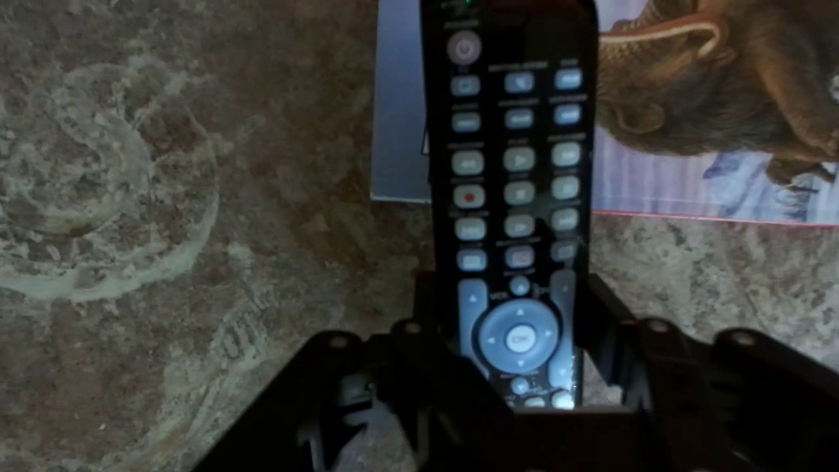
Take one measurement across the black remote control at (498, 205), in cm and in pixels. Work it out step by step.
Real size ≈ 4.6 cm
Edge pixels: (432, 205), (590, 205)
Size in pixels = 590 − 432 = 158 px
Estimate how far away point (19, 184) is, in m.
0.176
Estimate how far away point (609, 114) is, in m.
0.175
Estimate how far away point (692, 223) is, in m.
0.191
